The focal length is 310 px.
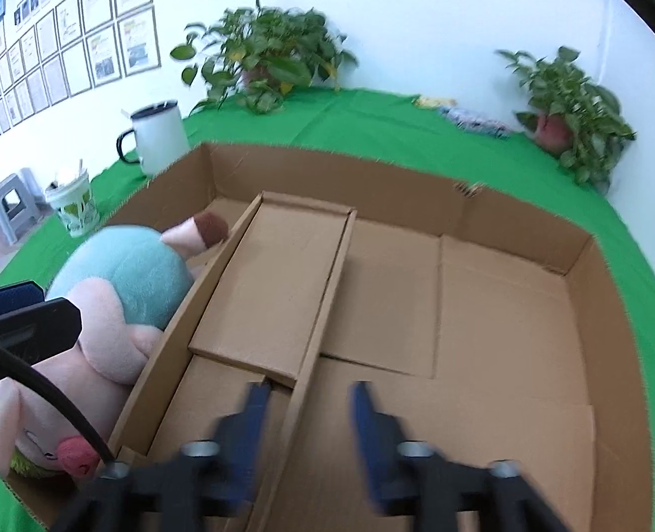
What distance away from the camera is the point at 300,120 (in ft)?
1.98

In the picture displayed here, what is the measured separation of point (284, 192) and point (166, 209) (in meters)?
0.12

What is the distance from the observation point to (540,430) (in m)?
0.17

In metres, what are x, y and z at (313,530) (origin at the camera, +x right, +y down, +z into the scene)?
(-0.005, 0.147, 0.126)

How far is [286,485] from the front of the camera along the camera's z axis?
5.70 inches

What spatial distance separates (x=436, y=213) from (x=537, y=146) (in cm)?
79.2

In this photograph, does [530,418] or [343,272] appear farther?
[343,272]

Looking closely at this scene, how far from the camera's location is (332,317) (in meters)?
0.24

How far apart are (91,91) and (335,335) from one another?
5.643 ft

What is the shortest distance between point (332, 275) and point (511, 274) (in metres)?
0.21

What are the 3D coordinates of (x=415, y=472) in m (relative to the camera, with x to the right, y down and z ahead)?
(0.023, 0.051, 0.063)

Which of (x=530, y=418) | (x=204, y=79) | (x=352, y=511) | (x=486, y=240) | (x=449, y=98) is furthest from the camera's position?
(x=449, y=98)

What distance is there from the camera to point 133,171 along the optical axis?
44.0cm

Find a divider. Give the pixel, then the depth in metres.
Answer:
(308, 363), 0.142 metres

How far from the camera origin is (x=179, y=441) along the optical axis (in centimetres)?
12.9

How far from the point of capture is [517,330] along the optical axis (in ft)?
0.77

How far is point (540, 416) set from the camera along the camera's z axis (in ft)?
0.58

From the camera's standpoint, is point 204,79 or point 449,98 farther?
point 449,98
